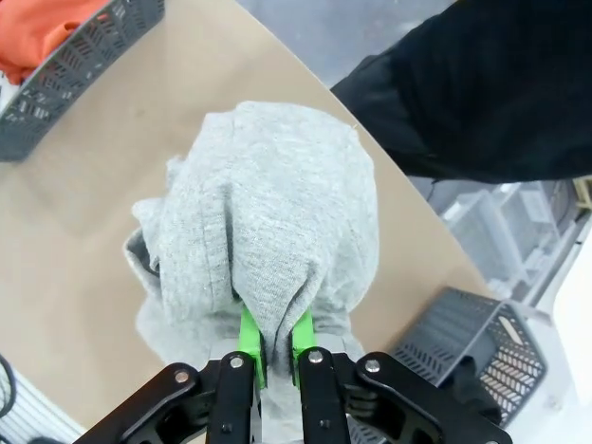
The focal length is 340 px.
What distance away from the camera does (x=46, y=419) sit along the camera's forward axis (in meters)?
0.491

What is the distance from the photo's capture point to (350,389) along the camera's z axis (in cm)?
9.3

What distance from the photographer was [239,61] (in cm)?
39.7

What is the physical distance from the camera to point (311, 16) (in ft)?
4.218

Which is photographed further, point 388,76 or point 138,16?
point 388,76

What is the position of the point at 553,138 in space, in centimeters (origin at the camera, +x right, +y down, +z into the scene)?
(32.0, -10.5, 33.6)

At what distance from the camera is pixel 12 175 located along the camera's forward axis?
338 millimetres

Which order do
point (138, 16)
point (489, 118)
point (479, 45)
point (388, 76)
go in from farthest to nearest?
point (388, 76) > point (489, 118) > point (479, 45) > point (138, 16)

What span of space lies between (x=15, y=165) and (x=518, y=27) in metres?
0.633

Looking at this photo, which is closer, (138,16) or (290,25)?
(138,16)

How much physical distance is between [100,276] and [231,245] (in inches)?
13.40

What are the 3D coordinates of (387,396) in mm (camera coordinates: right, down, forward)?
(26, 49, 86)

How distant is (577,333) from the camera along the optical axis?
61.6 cm

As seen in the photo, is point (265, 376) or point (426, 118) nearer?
point (265, 376)

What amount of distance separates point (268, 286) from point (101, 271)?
34.9 cm

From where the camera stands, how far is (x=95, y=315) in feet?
1.244

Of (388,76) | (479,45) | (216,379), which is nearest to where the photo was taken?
(216,379)

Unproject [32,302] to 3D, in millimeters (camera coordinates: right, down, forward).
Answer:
(-351, 104, 356)

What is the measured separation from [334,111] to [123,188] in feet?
0.918

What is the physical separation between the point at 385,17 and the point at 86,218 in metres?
1.517

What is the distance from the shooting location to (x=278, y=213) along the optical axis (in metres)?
0.122

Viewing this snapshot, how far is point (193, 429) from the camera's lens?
9.4 centimetres

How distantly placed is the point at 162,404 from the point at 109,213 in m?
0.352
